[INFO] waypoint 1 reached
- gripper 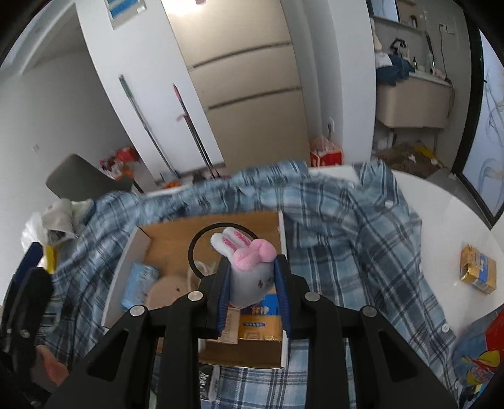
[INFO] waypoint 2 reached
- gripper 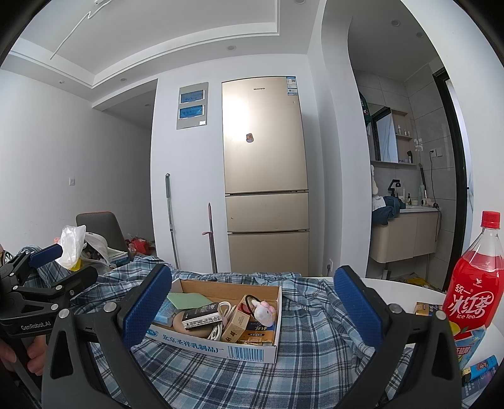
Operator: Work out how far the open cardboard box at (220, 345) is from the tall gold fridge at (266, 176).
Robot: 104.8 cm
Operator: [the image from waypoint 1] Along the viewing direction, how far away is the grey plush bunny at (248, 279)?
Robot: 10.2 cm
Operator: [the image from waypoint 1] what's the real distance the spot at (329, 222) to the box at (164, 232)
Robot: 25.1 cm
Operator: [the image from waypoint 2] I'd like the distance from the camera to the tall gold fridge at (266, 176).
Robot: 117.8 cm
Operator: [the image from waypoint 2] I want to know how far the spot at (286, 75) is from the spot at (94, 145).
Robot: 273.6 cm
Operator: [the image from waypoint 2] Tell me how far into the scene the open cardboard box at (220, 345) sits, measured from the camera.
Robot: 21.3 cm
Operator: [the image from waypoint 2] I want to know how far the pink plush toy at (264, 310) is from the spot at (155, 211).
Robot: 186.0 cm
